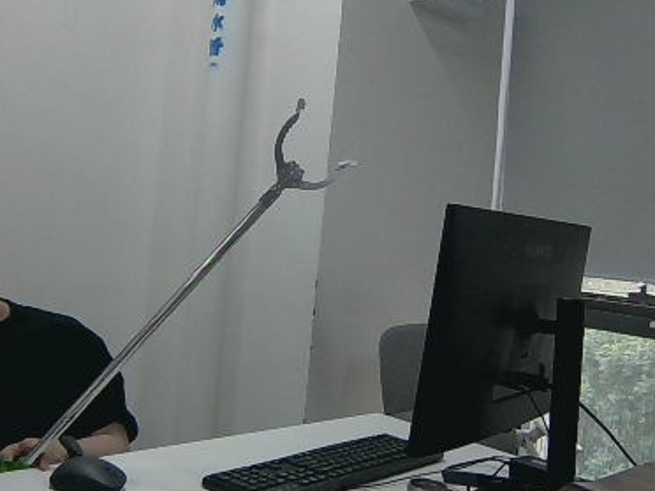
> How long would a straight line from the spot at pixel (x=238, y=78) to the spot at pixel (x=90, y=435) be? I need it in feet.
Around 4.9 ft.
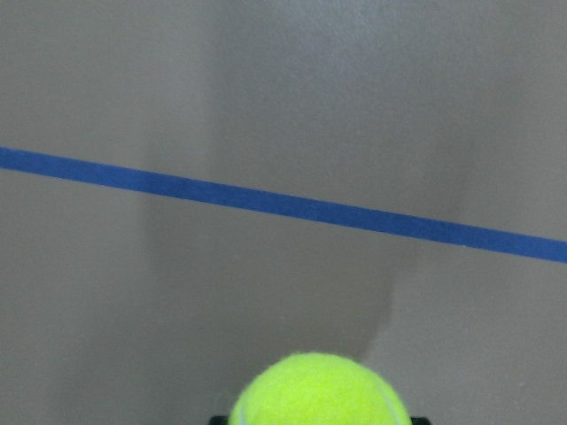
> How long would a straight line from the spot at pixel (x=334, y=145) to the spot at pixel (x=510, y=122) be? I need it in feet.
Around 0.3 ft.
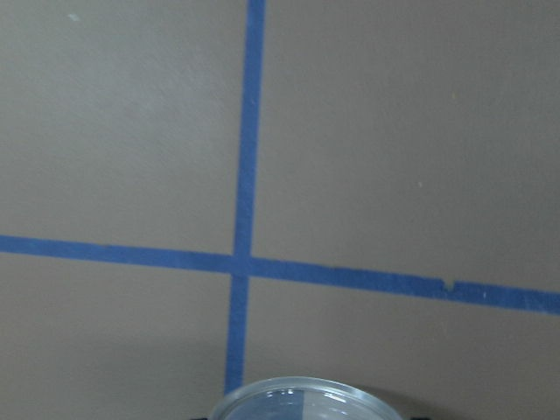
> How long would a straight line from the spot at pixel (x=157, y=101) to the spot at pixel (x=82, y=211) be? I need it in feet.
Around 0.3 ft.
